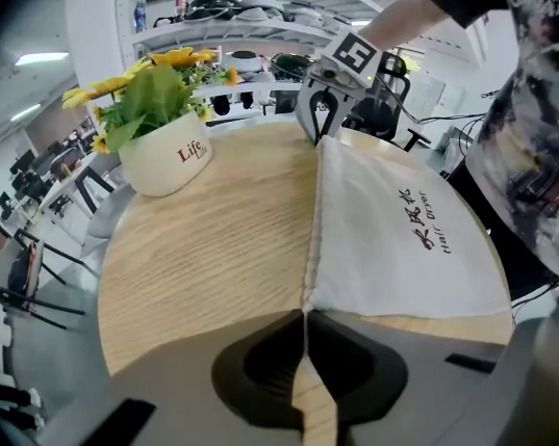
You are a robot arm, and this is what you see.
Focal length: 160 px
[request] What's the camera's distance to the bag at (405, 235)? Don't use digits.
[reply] Fourteen centimetres.
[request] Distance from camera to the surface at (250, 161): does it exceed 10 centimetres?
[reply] Yep.
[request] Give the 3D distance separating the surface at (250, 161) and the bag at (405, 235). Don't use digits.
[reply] Twenty-three centimetres.
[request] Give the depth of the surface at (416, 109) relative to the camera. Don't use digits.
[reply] One hundred ninety-three centimetres.
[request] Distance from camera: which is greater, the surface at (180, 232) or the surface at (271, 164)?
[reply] The surface at (271, 164).
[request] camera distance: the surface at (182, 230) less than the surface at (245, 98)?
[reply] Yep.
